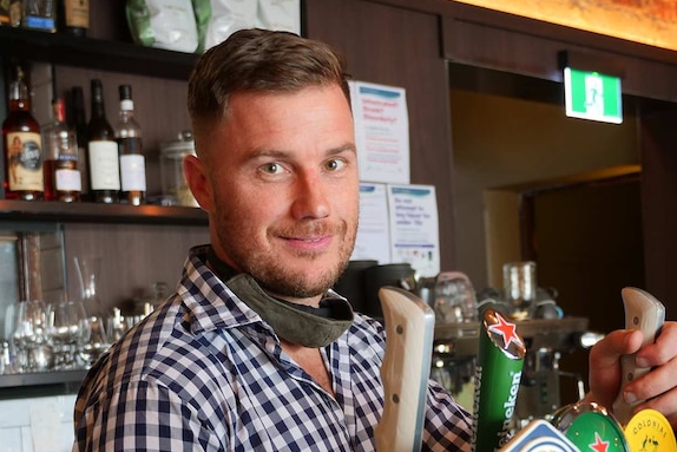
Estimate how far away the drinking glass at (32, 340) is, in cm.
280.1
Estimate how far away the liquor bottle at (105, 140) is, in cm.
291.4
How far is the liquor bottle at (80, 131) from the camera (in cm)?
299.8
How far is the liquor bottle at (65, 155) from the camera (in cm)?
285.9
